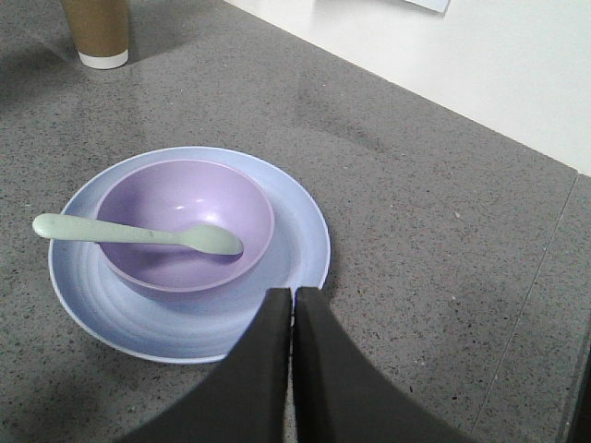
What's the z-distance of point (491, 142) from the camera? Answer in inches. Return JSON. Answer: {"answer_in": 23.0}
From this vantage point, how far off is point (439, 51)? Answer in inches. Return JSON. Answer: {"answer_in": 23.3}
What's the z-distance of point (120, 125) from the camera? Answer in inches. Return JSON. Answer: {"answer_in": 19.5}
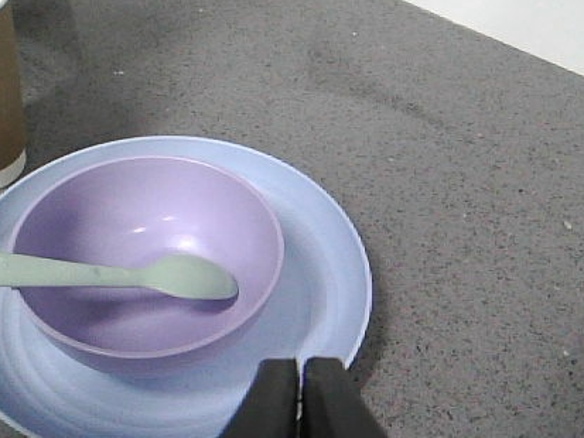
What's the z-distance of point (489, 216) from the camera? Answer in inches. Return JSON. Answer: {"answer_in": 18.4}
From this vantage point, how far off is point (152, 243)? Answer in inches. Return JSON. Answer: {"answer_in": 16.4}
What's the z-distance of point (485, 158) from the camera? Answer in inches. Return JSON. Answer: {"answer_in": 20.1}
